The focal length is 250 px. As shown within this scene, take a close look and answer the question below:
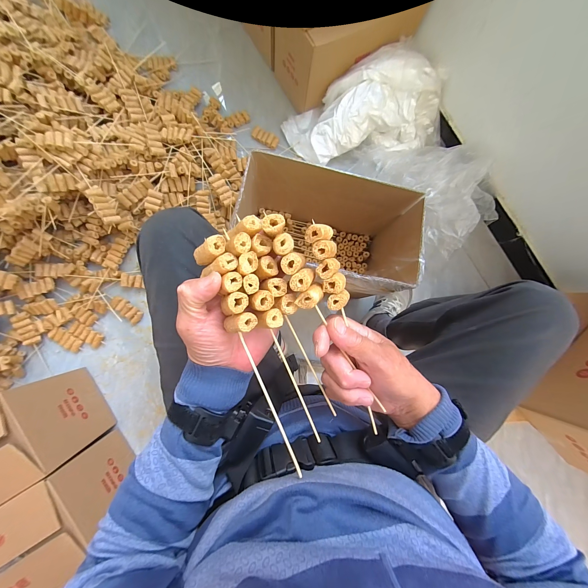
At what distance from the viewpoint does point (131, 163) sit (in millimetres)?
696

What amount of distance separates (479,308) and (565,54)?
678 millimetres

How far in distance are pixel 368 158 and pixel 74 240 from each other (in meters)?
0.922

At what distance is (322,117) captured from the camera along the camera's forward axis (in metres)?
0.765

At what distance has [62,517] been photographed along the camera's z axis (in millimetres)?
493

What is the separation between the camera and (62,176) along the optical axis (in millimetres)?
614

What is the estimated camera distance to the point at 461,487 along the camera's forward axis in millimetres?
261

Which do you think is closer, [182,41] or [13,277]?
[13,277]

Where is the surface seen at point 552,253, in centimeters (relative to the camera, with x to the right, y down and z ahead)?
(96.6, -15.0, 94.0)

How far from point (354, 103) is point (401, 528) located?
913mm

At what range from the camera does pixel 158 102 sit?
2.456ft

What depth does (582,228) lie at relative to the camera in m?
0.820

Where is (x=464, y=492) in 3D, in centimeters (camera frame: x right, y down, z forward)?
(17.6, 20.5, 26.1)

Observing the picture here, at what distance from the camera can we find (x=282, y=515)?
0.231 meters

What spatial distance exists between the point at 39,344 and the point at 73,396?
0.214 m

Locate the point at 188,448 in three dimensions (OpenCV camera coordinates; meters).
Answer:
(-0.105, 0.155, 0.252)

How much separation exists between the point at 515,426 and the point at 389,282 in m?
0.822

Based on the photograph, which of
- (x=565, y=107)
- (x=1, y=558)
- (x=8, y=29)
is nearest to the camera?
(x=1, y=558)

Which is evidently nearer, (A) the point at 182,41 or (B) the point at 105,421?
(B) the point at 105,421

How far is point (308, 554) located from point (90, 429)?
70.8cm

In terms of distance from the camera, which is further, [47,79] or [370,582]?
[47,79]

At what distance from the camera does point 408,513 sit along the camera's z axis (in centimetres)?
22.7

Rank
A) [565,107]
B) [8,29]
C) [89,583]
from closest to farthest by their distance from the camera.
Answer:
[89,583]
[565,107]
[8,29]
